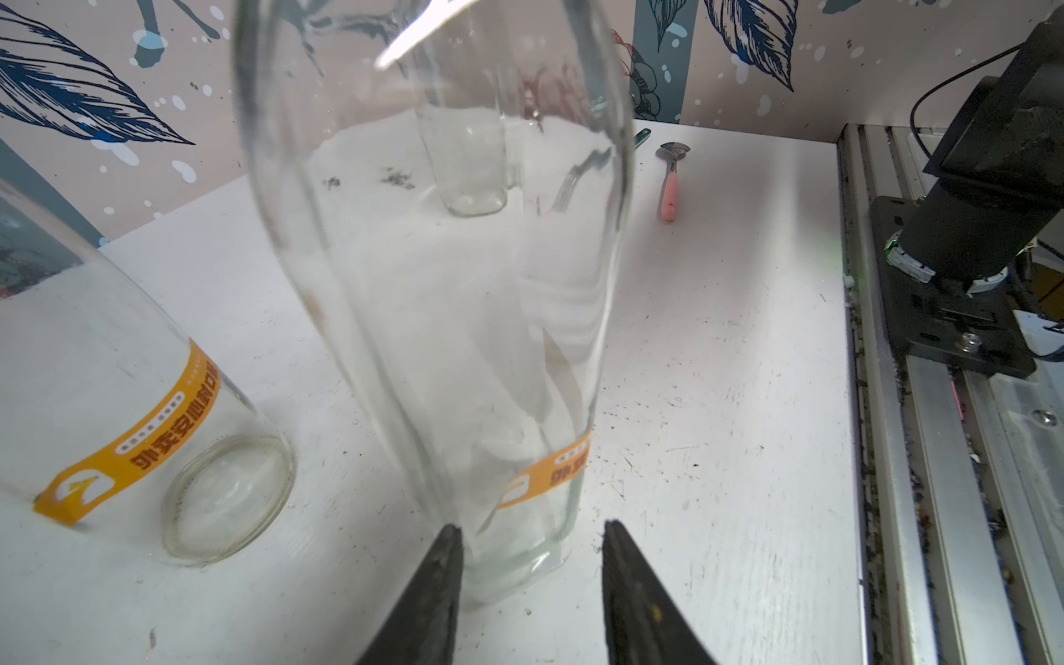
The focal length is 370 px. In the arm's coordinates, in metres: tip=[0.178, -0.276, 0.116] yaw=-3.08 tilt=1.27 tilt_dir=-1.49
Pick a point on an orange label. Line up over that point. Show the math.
Orange label: pixel (153, 439)
Spot straight below the gripper: (546, 625)
Gap right in the image ≈ -0.146 m
Gap up in the image ≈ 0.040 m
Image right, in the arm's axes = (cos(yaw), sin(yaw)) = (cos(-3.08), sin(-3.08)) = (-0.998, -0.062)
Image up, in the arm's axes = (-sin(yaw), cos(yaw)) = (0.062, -0.998)
Move = gap right × image right + gap up × image up = -0.146 × (-0.998, -0.062) + 0.040 × (0.062, -0.998) = (0.148, -0.031) m
Target = tip + move = (0.178, -0.276) + (0.148, -0.031) = (0.326, -0.307) m
Distance to move = √(0.148² + (-0.031)²) = 0.151 m
Lined up before moving (within 0.02 m)? 0.151 ≥ 0.02, so no
